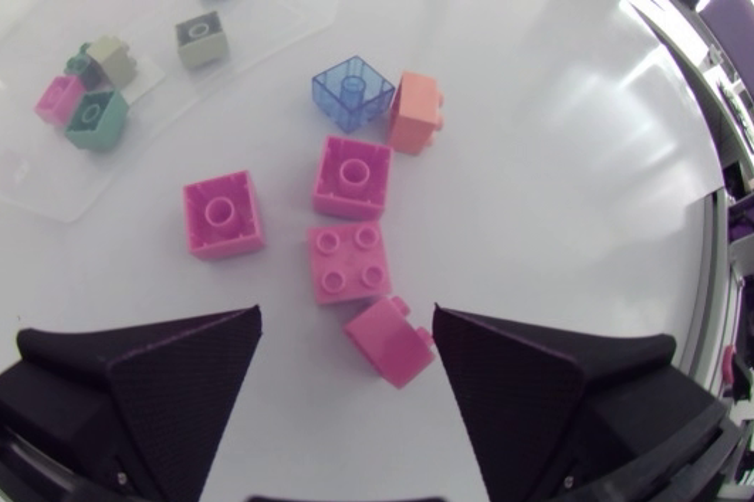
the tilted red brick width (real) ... 21 mm
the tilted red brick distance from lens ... 112 mm
